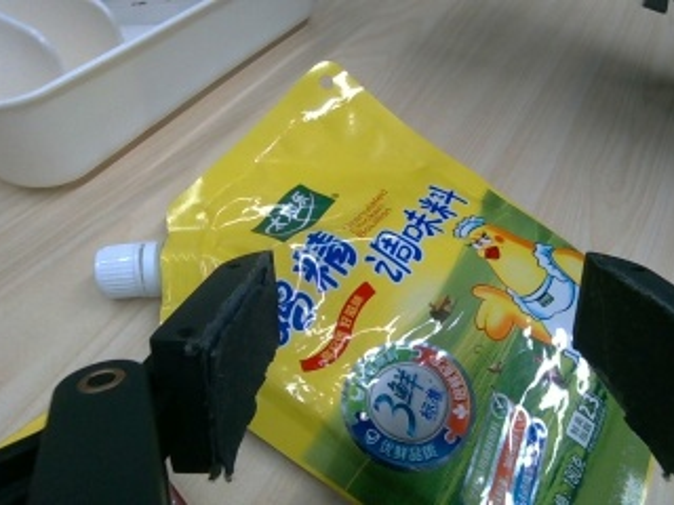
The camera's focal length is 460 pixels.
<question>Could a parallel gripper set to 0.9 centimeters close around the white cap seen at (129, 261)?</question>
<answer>no</answer>
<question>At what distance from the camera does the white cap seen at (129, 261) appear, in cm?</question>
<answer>It's roughly 16 centimeters from the lens.</answer>
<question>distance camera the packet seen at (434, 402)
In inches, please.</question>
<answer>6 inches or so.</answer>
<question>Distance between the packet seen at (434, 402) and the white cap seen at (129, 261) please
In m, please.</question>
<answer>Around 0.12 meters, point to point.</answer>
